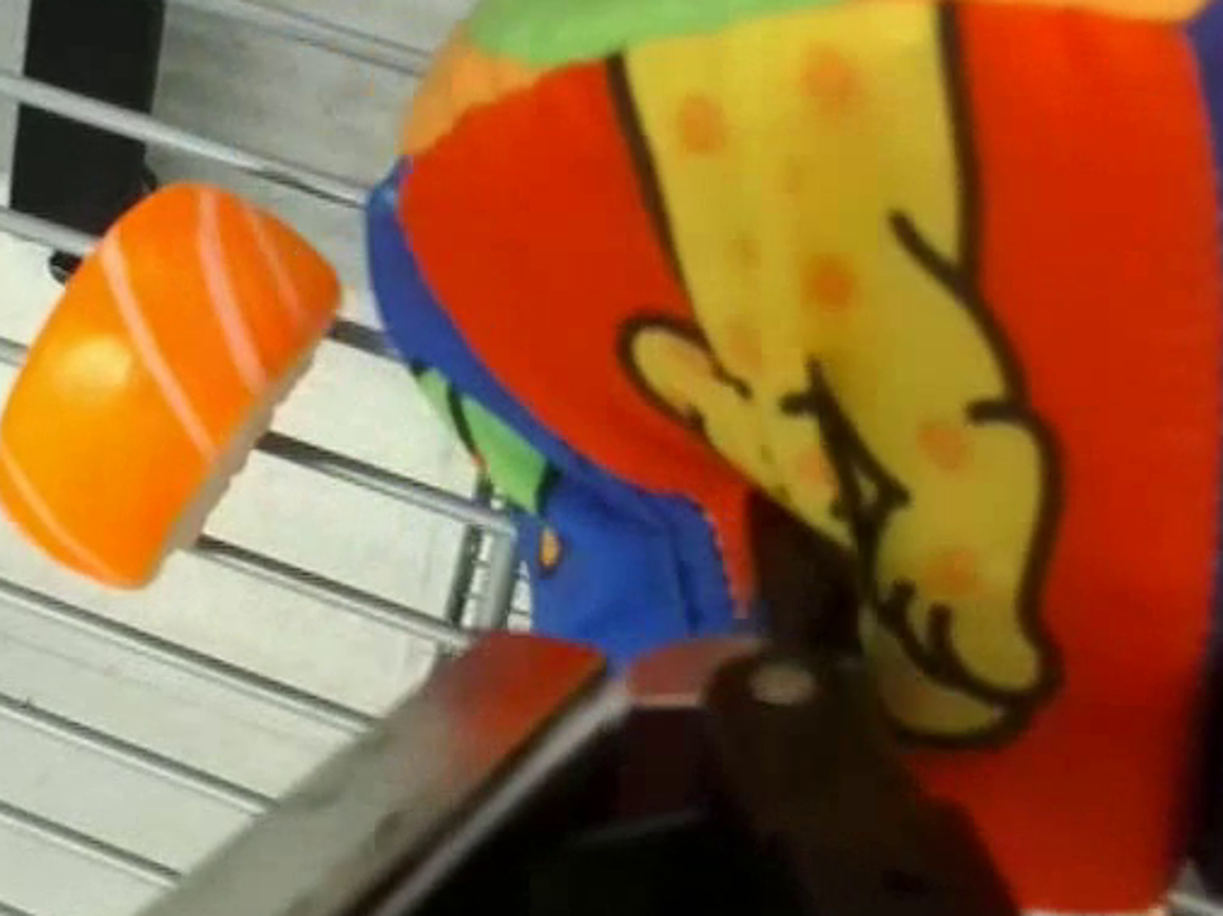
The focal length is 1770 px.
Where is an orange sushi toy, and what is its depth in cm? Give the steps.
Position in the image: (165, 383)
Endpoints: (39, 550), (261, 211)
Size in pixels = √((261 − 39)² + (550 − 211)²) = 405 px
True size ≈ 5.5 cm
Distance = focal length × true size ÷ size in pixels = 1770 × 5.5 ÷ 405 = 24.0 cm
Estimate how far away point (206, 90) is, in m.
1.008
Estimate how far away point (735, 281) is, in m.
0.123
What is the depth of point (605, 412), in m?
0.137
